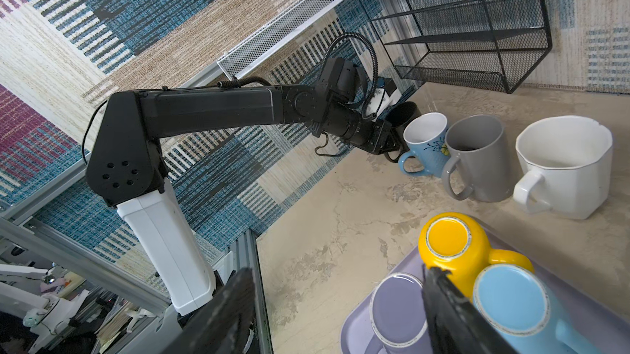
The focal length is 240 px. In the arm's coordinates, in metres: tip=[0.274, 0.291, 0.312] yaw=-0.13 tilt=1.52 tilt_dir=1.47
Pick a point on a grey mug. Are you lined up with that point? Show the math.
Grey mug: pixel (476, 137)
Spot straight below the gripper: below the picture
Offset right in the picture ≈ 0.148 m
Offset up in the picture ≈ 0.294 m
Picture right, in the arm's axes = (cos(yaw), sin(yaw)) = (cos(-0.13), sin(-0.13)) = (0.992, -0.130)
Picture up, in the arm's axes = (-sin(yaw), cos(yaw)) = (0.130, 0.992)
Move = offset right × picture right + offset up × picture up = 0.148 × (0.992, -0.130) + 0.294 × (0.130, 0.992) = (0.185, 0.272) m
New position = tip + move = (0.274, 0.291) + (0.185, 0.272) = (0.459, 0.563) m
Distance to move = √(0.185² + 0.272²) = 0.329 m
Lined up (within 0.02 m)? 0.329 ≥ 0.02, so no
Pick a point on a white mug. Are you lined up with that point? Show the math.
White mug: pixel (562, 145)
Spot straight below the gripper: below the picture
Offset right in the picture ≈ 0.219 m
Offset up in the picture ≈ 0.212 m
Picture right, in the arm's axes = (cos(yaw), sin(yaw)) = (cos(-0.13), sin(-0.13)) = (0.992, -0.130)
Picture up, in the arm's axes = (-sin(yaw), cos(yaw)) = (0.130, 0.992)
Move = offset right × picture right + offset up × picture up = 0.219 × (0.992, -0.130) + 0.212 × (0.130, 0.992) = (0.245, 0.182) m
New position = tip + move = (0.274, 0.291) + (0.245, 0.182) = (0.519, 0.473) m
Distance to move = √(0.245² + 0.182²) = 0.305 m
Lined up (within 0.02 m)? 0.305 ≥ 0.02, so no
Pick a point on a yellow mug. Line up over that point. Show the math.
Yellow mug: pixel (456, 249)
Spot straight below the gripper: below the picture
Offset right in the picture ≈ 0.045 m
Offset up in the picture ≈ 0.124 m
Picture right, in the arm's axes = (cos(yaw), sin(yaw)) = (cos(-0.13), sin(-0.13)) = (0.992, -0.130)
Picture up, in the arm's axes = (-sin(yaw), cos(yaw)) = (0.130, 0.992)
Move = offset right × picture right + offset up × picture up = 0.045 × (0.992, -0.130) + 0.124 × (0.130, 0.992) = (0.061, 0.117) m
New position = tip + move = (0.274, 0.291) + (0.061, 0.117) = (0.335, 0.408) m
Distance to move = √(0.061² + 0.117²) = 0.132 m
Lined up to begin with (within 0.02 m)? 0.132 ≥ 0.02, so no
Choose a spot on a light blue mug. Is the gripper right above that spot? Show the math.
Light blue mug: pixel (423, 149)
Spot straight below the gripper: below the picture
Offset right in the picture ≈ 0.066 m
Offset up in the picture ≈ 0.314 m
Picture right, in the arm's axes = (cos(yaw), sin(yaw)) = (cos(-0.13), sin(-0.13)) = (0.992, -0.130)
Picture up, in the arm's axes = (-sin(yaw), cos(yaw)) = (0.130, 0.992)
Move = offset right × picture right + offset up × picture up = 0.066 × (0.992, -0.130) + 0.314 × (0.130, 0.992) = (0.106, 0.303) m
New position = tip + move = (0.274, 0.291) + (0.106, 0.303) = (0.380, 0.594) m
Distance to move = √(0.106² + 0.303²) = 0.321 m
Lined up (within 0.02 m)? 0.321 ≥ 0.02, so no
